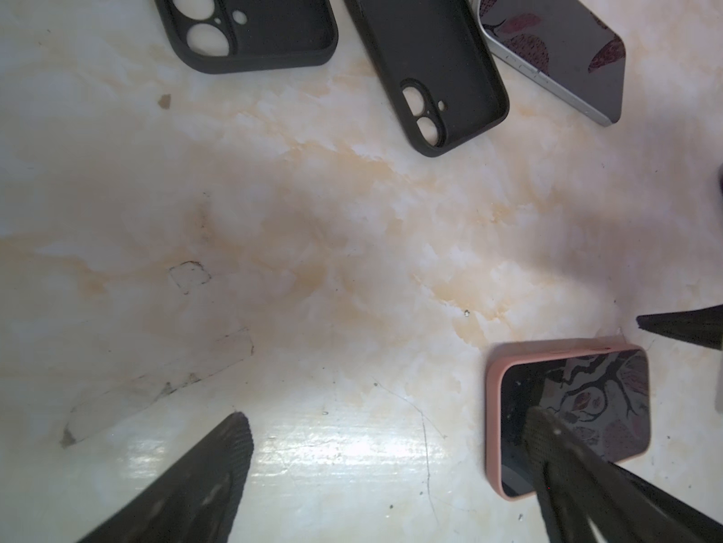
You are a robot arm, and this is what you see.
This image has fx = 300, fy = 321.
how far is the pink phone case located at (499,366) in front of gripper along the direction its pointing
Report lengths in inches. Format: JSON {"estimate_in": 2.8}
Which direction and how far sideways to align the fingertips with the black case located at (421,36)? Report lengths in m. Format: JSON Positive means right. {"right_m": 0.023}
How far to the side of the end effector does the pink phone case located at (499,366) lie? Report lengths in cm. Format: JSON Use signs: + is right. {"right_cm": 6.9}
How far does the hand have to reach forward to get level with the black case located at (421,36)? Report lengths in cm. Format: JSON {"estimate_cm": 14.9}
